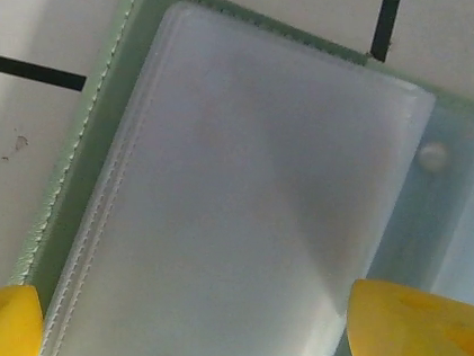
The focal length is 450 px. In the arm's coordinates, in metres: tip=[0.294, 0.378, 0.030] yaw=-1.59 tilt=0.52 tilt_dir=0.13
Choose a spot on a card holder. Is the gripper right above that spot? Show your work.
Card holder: pixel (250, 207)
Spot straight below the gripper: (193, 299)
Gap right in the image ≈ 0.014 m
Gap up in the image ≈ 0.020 m
Image right, in the arm's axes = (cos(yaw), sin(yaw)) = (cos(-1.59), sin(-1.59)) = (-0.019, -1.000)
Image up, in the arm's axes = (-sin(yaw), cos(yaw)) = (1.000, -0.019)
Move = gap right · image right + gap up · image up = 0.014 · (-0.019, -1.000) + 0.020 · (1.000, -0.019) = (0.020, -0.014) m
Goal = tip + move = (0.294, 0.378) + (0.020, -0.014) = (0.314, 0.364) m
Length of the move = √(0.020² + (-0.014)²) = 0.024 m
Lined up (within 0.02 m)? 0.024 ≥ 0.02, so no
